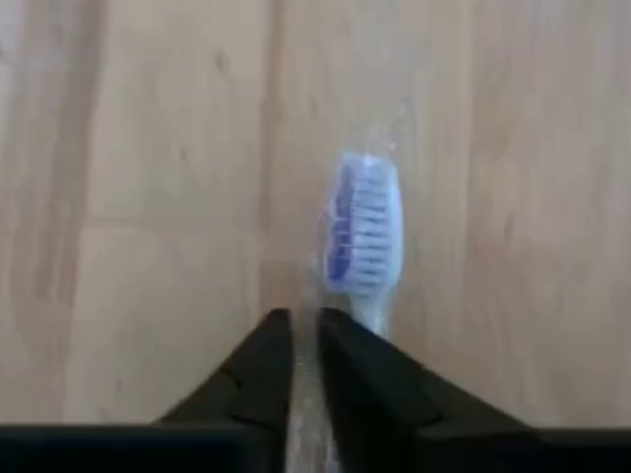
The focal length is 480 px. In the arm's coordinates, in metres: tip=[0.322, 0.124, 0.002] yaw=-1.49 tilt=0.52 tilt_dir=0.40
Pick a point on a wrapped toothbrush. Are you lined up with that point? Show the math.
Wrapped toothbrush: pixel (356, 257)
Going straight down, the gripper lands at: (305, 326)
Gap right in the image ≈ 0.011 m
Gap up in the image ≈ 0.015 m
Image right, in the arm's axes = (cos(yaw), sin(yaw)) = (cos(-1.49), sin(-1.49)) = (0.081, -0.997)
Image up, in the arm's axes = (-sin(yaw), cos(yaw)) = (0.997, 0.081)
Move = gap right × image right + gap up × image up = 0.011 × (0.081, -0.997) + 0.015 × (0.997, 0.081) = (0.016, -0.010) m
New position = tip + move = (0.322, 0.124) + (0.016, -0.010) = (0.338, 0.114) m
Length of the move = √(0.016² + (-0.010)²) = 0.019 m
Lined up (within 0.02 m)? 0.019 < 0.02, so yes
